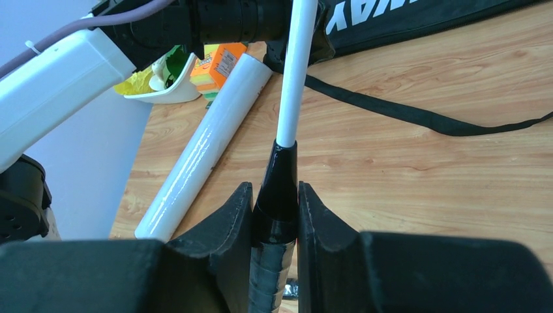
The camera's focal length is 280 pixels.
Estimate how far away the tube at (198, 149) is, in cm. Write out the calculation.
Actual span ~ 6.3 cm
Endpoints: (188, 143), (217, 161)
Apparent span = sqrt((217 - 188)**2 + (161 - 143)**2) = 34 px
Distance from the camera = focal length * actual span / apparent span = 280 * 6.3 / 34 = 51.9 cm
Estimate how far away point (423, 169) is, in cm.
30.2
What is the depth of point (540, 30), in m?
0.28
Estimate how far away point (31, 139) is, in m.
0.27
